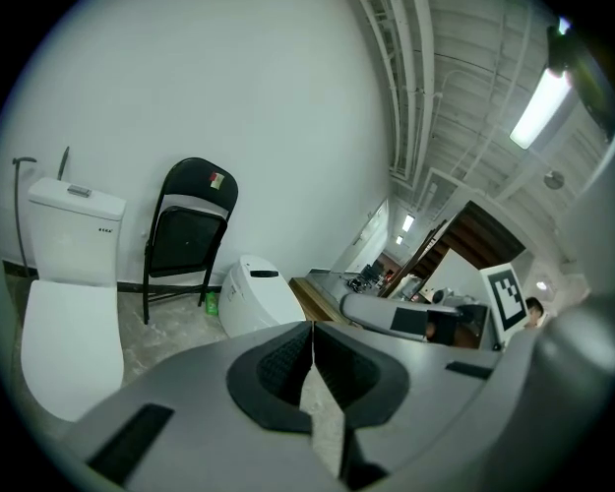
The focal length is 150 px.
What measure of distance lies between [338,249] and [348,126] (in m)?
2.11

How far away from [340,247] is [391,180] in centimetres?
176.0

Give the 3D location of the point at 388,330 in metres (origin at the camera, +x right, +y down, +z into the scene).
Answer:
(0.065, 0.068, 0.101)

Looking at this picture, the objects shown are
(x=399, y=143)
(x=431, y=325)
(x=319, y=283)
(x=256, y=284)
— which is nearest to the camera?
(x=431, y=325)

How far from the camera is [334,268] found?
11.176 ft

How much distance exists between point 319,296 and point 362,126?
225.5 cm

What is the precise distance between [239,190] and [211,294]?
0.95 metres

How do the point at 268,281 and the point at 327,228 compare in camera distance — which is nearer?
the point at 268,281

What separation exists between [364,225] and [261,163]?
2.72 metres

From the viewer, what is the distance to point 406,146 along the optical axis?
5.679 feet

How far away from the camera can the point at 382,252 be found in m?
6.12

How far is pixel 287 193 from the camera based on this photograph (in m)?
1.21

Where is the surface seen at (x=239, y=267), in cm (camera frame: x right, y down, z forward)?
(-47.6, 14.8, 98.5)

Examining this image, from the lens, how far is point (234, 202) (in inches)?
35.21

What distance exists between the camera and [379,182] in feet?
7.70

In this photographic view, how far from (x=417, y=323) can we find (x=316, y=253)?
2206mm

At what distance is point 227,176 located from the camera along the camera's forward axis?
0.75 metres

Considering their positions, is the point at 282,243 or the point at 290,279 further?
the point at 290,279

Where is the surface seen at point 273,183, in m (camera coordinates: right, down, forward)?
(-0.258, -0.467, 1.048)

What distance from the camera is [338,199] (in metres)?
1.80

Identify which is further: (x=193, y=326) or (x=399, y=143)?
(x=399, y=143)

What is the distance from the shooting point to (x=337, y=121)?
103.4 cm

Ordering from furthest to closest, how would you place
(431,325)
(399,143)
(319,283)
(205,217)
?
(319,283)
(399,143)
(205,217)
(431,325)
